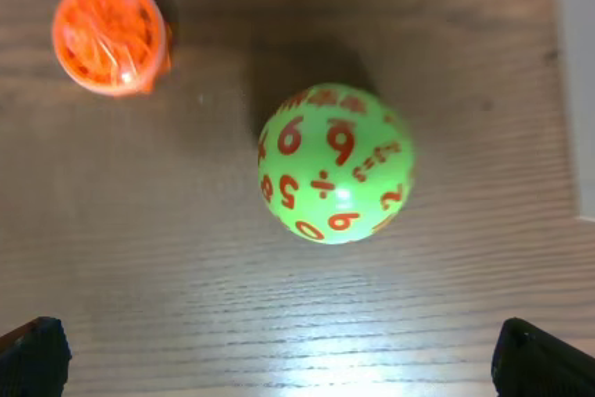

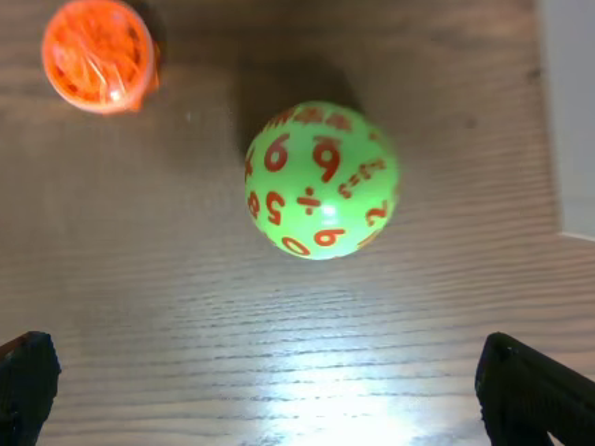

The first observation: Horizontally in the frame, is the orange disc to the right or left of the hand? left
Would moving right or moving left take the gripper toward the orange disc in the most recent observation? left
